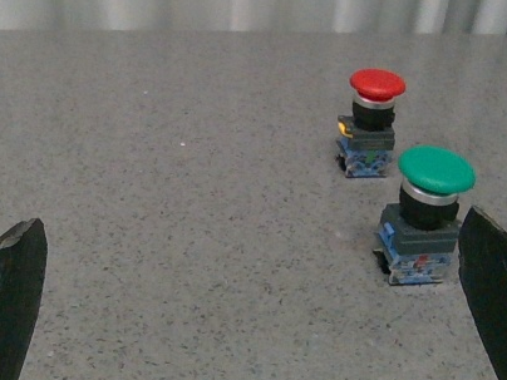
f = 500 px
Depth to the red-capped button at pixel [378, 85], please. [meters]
The red-capped button at pixel [378, 85] lies at roughly 0.351 meters from the camera.

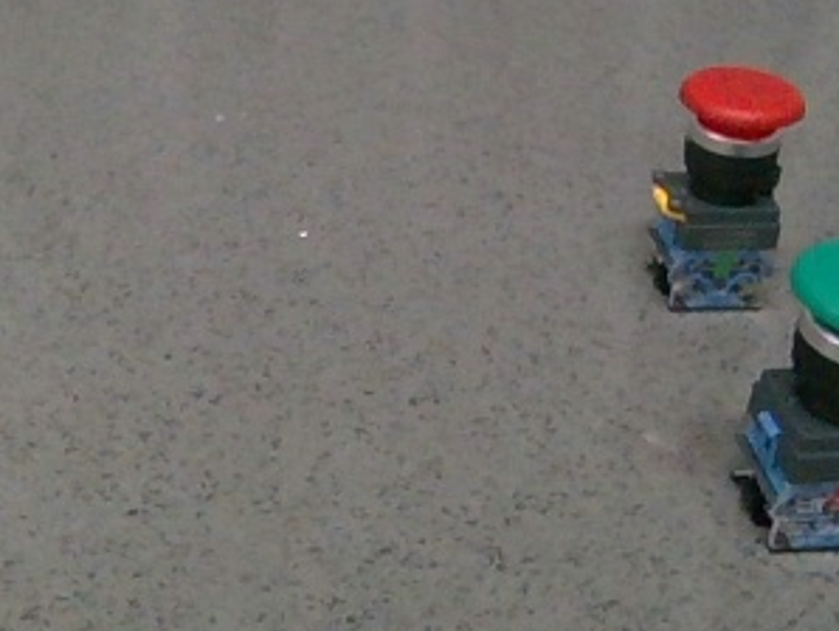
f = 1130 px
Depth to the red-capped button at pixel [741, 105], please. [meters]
The red-capped button at pixel [741, 105] lies at roughly 0.350 meters from the camera.

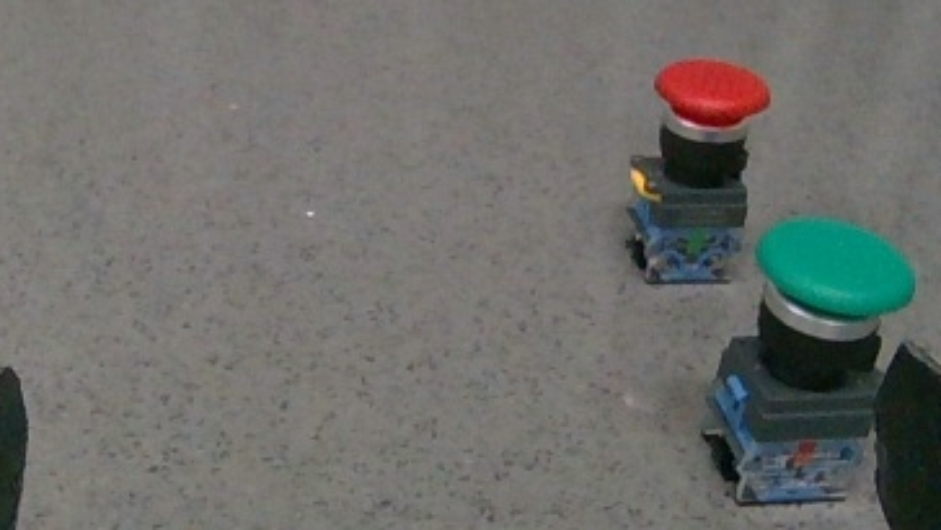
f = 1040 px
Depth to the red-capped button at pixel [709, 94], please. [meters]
The red-capped button at pixel [709, 94] lies at roughly 0.352 meters from the camera.

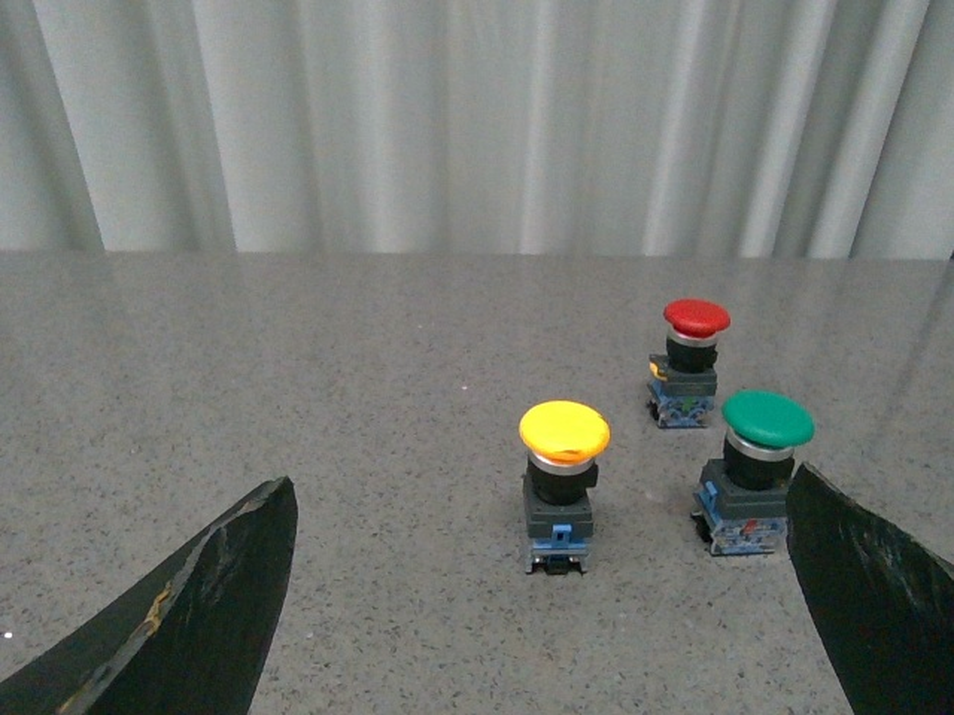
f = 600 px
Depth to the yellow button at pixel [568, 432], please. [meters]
The yellow button at pixel [568, 432] lies at roughly 0.253 meters from the camera.

